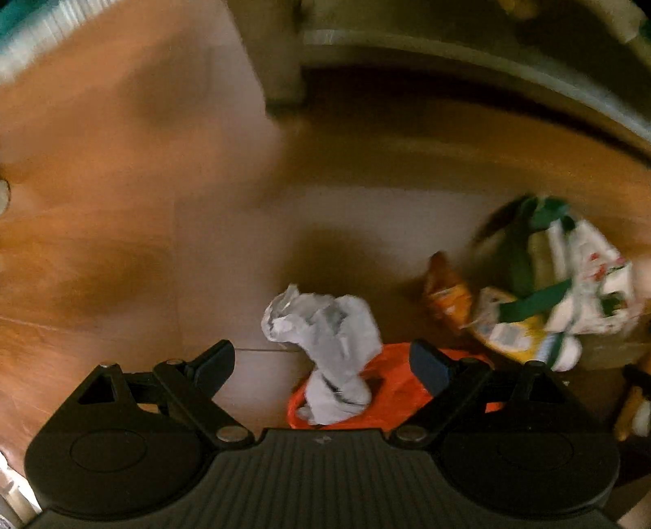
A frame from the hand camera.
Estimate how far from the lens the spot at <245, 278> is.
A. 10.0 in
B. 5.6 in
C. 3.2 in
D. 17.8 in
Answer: A
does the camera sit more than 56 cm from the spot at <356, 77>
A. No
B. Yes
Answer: A
